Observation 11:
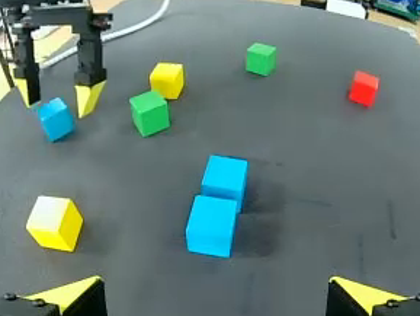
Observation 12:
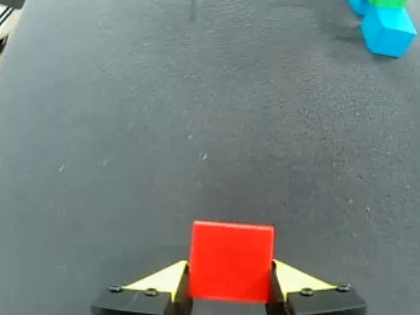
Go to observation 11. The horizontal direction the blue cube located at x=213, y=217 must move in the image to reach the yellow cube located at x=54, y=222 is left.
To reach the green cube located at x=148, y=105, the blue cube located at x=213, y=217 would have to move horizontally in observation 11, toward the left.
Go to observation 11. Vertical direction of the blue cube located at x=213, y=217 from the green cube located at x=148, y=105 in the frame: down
